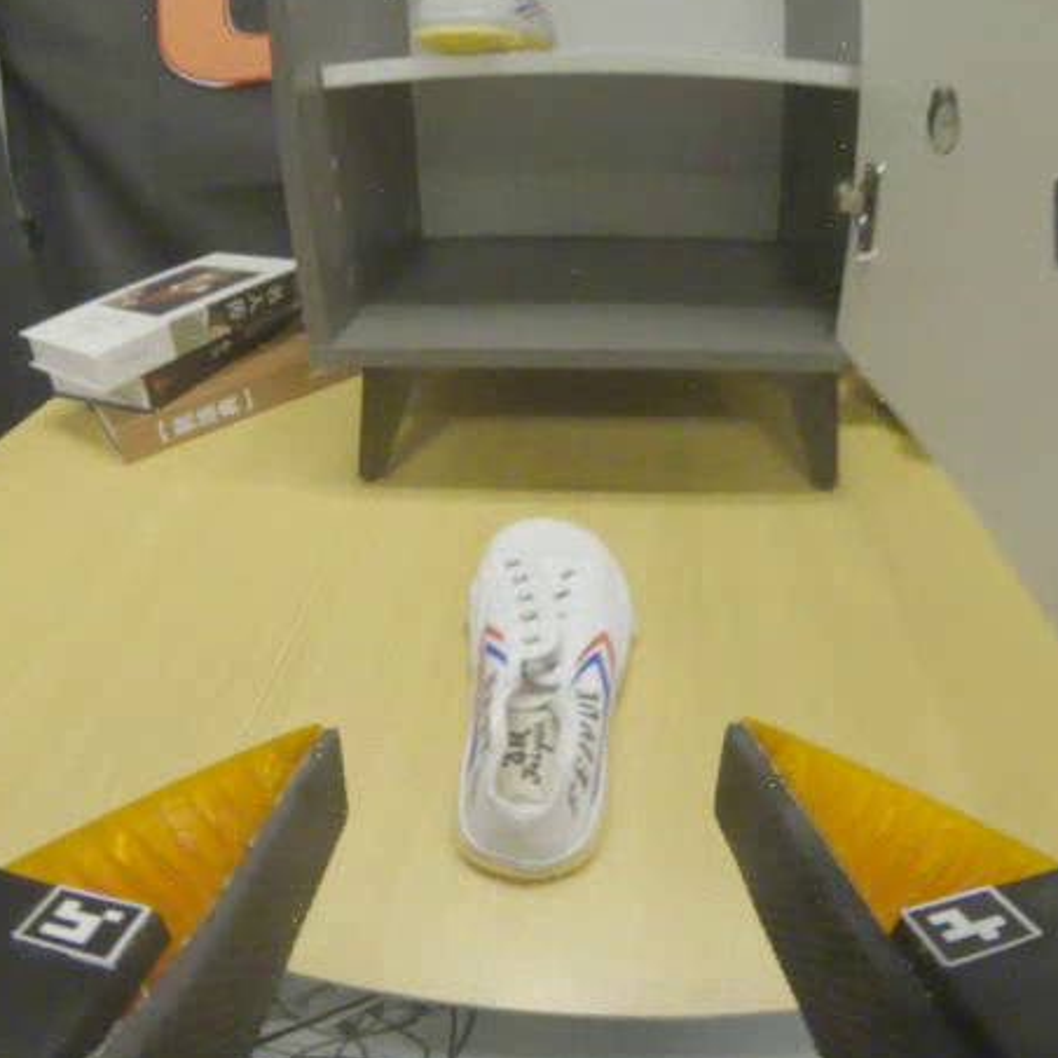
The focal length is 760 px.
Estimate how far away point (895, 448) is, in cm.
57.6
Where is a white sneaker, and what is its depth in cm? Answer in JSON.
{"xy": [553, 595], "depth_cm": 37.6}
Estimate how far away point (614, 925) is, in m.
0.242
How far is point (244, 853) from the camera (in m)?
0.096
